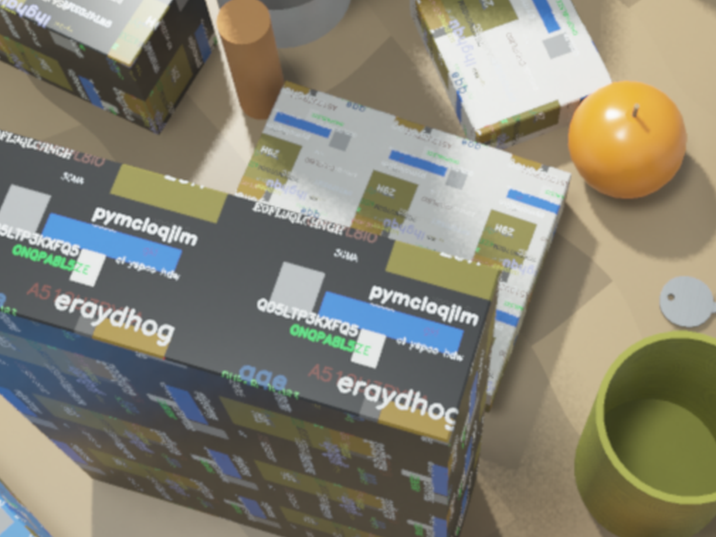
<question>Distance, the cylinder at (251, 55) to the key at (696, 305) in cm? Answer in JSON.</question>
<answer>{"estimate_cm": 25.5}</answer>
<question>Tell me the distance between the camera and point (452, 61). Give it in cm. Answer in JSON.</question>
<answer>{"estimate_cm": 73.4}</answer>
<question>What's the z-distance of the key at (696, 305) from the camera in cm? Answer in JSON.</question>
<answer>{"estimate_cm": 70.7}</answer>
<question>For this image, determine the depth of the cylinder at (251, 55). Give it in cm. Answer in JSON.</question>
<answer>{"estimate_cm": 69.5}</answer>
<question>Can you tell how far the box at (508, 47) is from the camera in cm? Answer in JSON.</question>
<answer>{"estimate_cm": 73.5}</answer>
